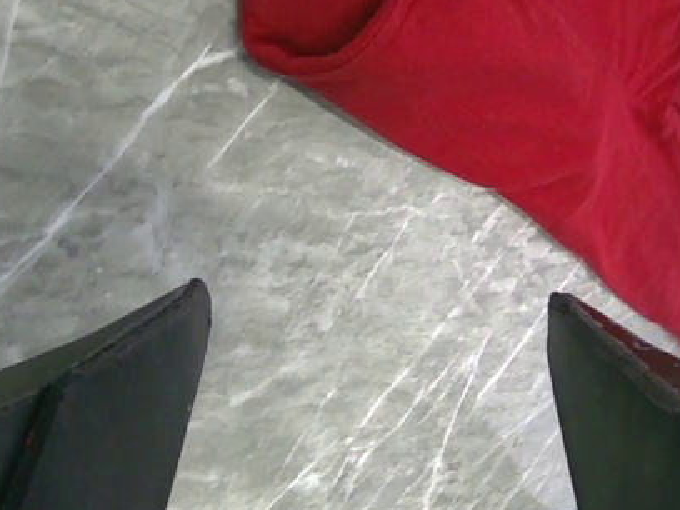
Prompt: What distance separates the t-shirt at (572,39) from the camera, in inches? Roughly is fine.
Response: I'd say 12 inches.

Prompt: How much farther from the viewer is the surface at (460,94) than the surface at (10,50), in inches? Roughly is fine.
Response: Approximately 3 inches.

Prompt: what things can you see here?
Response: red cloth, grey marbled surface, two dark gripper fingers

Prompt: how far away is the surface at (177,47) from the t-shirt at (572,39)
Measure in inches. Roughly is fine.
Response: Roughly 8 inches in a straight line.

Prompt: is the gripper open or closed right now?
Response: it's open

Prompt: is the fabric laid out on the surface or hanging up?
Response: it's laid out on the surface, with a few wrinkles in it.

